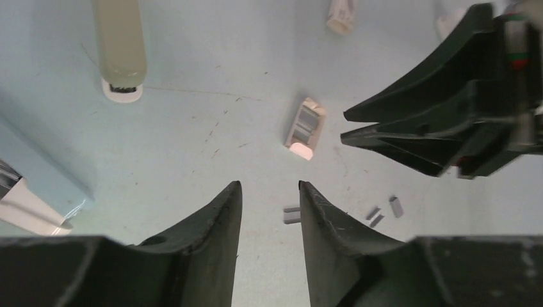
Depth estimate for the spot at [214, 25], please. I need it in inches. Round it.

11 inches.

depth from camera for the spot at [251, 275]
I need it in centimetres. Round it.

28 centimetres.

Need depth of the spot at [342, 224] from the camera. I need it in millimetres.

87 millimetres.

